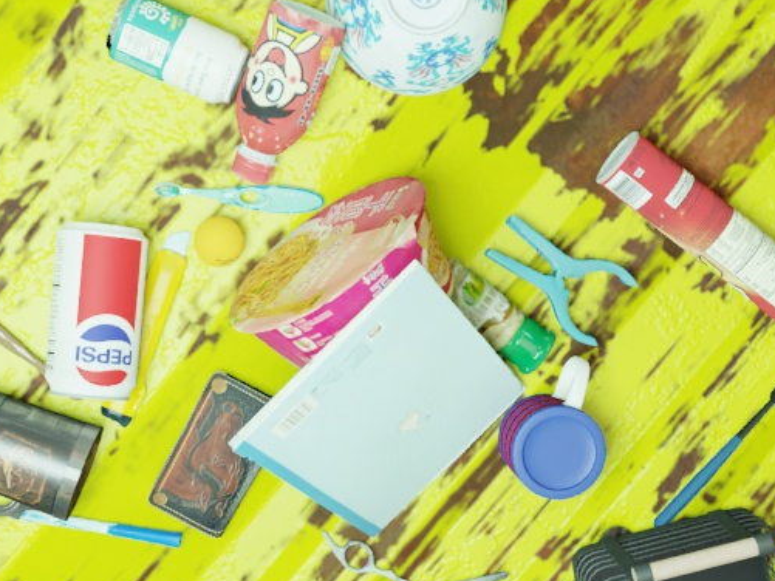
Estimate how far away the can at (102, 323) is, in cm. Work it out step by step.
Opposite edges: (104, 224), (87, 398)
True size ≈ 13.6 cm
Size in pixels = √((104 - 87)² + (398 - 224)²) = 175 px
Focal length ≈ 1420 px
Distance = focal length × true size / size in pixels = 1420 × 13.6 / 175 = 110.4 cm
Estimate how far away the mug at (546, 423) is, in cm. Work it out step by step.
Opposite edges: (569, 357), (569, 498)
True size ≈ 11.4 cm
Size in pixels = 498 - 357 = 141 px
Distance = focal length × true size / size in pixels = 1420 × 11.4 / 141 = 114.8 cm
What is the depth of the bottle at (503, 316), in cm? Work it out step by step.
Opposite edges: (451, 282), (547, 358)
True size ≈ 9.9 cm
Size in pixels = √((547 - 451)² + (358 - 282)²) = 122 px
Distance = focal length × true size / size in pixels = 1420 × 9.9 / 122 = 115.2 cm
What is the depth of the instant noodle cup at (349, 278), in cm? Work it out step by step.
Opposite edges: (231, 324), (430, 222)
True size ≈ 17.0 cm
Size in pixels = √((430 - 231)² + (324 - 222)²) = 224 px
Distance = focal length × true size / size in pixels = 1420 × 17.0 / 224 = 107.8 cm
